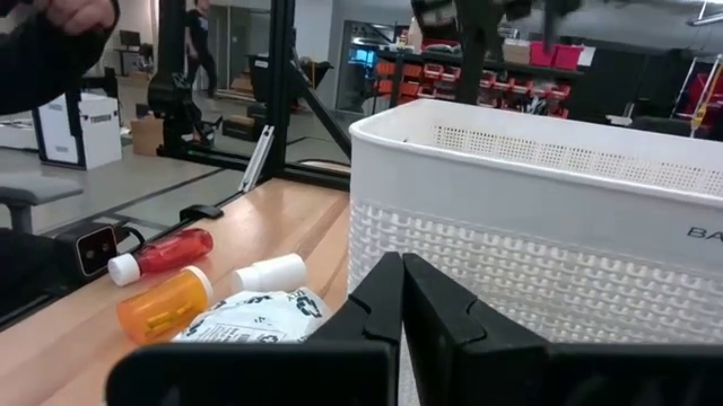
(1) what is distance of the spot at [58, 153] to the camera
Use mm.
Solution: 2792mm.
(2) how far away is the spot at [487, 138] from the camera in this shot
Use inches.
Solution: 14.8in.
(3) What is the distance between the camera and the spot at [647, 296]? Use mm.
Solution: 118mm.
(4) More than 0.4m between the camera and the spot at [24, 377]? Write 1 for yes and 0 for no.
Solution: 0
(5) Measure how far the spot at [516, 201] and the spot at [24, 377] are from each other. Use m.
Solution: 0.351m.
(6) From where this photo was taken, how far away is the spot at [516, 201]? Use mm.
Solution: 118mm.
